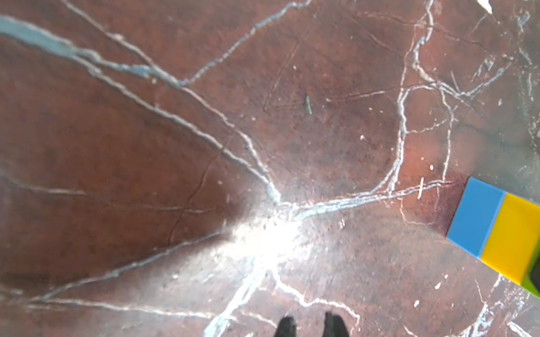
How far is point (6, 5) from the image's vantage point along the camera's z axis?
0.263ft

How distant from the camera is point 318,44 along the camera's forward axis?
11.0cm

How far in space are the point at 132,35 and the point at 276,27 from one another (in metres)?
0.040

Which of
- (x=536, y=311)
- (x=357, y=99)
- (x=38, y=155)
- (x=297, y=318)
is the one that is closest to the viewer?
(x=38, y=155)

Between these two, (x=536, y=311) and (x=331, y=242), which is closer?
(x=331, y=242)

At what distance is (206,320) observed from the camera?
0.127 metres

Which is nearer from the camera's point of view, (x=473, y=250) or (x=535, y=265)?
(x=535, y=265)

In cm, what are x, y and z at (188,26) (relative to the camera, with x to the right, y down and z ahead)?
(-2.2, -3.7, 9.4)

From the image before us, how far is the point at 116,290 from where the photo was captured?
0.111 m

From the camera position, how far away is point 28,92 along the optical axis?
0.087 m

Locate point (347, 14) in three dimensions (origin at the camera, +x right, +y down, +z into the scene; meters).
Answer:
(0.026, -0.049, 0.110)

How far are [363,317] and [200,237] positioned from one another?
90 millimetres

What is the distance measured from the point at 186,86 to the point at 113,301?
0.064 m

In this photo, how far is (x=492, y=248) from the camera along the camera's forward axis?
5.82 inches

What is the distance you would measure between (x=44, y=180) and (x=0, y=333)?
41mm

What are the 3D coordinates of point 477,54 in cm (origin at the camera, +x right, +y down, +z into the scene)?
(9.2, -4.7, 13.9)

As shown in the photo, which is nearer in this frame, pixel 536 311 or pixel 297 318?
pixel 297 318

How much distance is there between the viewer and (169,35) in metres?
0.093

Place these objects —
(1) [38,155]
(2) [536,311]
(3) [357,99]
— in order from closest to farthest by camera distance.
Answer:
1. (1) [38,155]
2. (3) [357,99]
3. (2) [536,311]

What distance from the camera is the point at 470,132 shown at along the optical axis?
5.97 inches

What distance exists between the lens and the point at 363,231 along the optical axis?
0.144 meters

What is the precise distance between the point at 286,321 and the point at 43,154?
7.3 centimetres

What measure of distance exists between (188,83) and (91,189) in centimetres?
3.7
